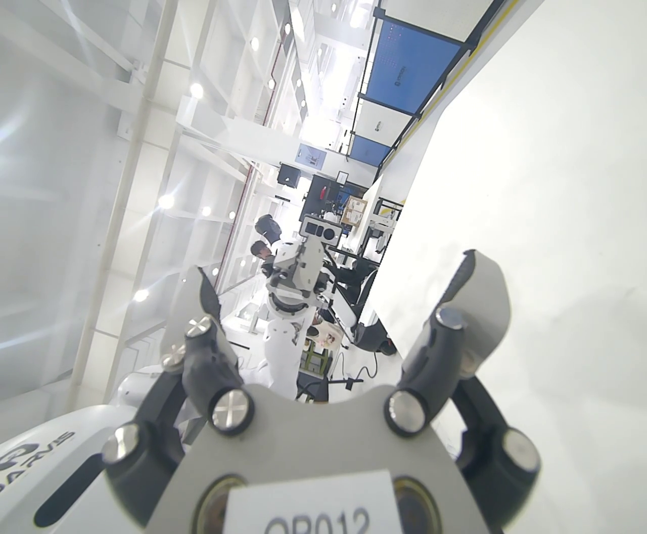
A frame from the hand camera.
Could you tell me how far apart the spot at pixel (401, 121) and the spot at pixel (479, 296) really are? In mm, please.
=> They're about 4298 millimeters apart.
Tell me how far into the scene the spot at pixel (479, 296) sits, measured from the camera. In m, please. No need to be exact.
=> Maybe 0.08 meters.
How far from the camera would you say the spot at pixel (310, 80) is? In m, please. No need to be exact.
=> The camera is 4.82 meters from the spot at pixel (310, 80).
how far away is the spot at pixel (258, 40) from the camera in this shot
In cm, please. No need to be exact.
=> That's 387 centimeters.
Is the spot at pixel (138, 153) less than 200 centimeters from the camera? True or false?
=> false
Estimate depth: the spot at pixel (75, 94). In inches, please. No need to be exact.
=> Approximately 87 inches.
